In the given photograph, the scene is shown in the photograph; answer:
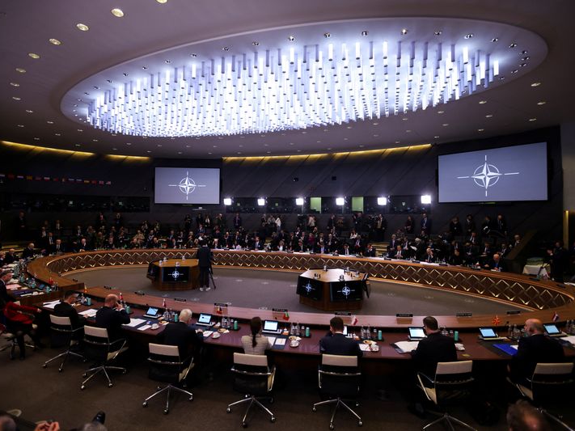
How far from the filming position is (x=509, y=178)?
12.5m

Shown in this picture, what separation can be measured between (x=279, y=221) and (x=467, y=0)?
14197 millimetres

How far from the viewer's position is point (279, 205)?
19.3m

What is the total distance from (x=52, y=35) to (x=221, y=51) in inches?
123

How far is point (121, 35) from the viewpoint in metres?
5.42

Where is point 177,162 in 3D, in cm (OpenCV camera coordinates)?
(-731, -347, 1900)

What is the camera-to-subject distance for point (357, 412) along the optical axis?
3.53 metres

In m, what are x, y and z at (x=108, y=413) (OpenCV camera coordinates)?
(-2.14, 2.37, 3.41)

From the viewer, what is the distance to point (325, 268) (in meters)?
9.38

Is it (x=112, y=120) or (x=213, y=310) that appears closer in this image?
(x=213, y=310)

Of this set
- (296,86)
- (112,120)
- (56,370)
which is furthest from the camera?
(112,120)

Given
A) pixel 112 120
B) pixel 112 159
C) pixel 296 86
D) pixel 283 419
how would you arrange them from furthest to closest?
pixel 112 159, pixel 112 120, pixel 296 86, pixel 283 419

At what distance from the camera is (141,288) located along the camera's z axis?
9.73 metres

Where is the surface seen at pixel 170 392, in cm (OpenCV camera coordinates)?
(-157, 237, 383)

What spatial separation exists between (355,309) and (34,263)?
10388 mm

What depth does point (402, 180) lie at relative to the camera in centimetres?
1635

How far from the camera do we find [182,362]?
3561 mm

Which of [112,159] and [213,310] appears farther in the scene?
[112,159]

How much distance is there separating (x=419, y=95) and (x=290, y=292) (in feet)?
22.9

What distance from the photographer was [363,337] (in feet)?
14.0

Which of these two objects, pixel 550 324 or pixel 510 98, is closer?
pixel 550 324

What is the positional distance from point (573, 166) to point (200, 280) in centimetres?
1414

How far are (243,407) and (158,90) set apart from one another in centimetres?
758
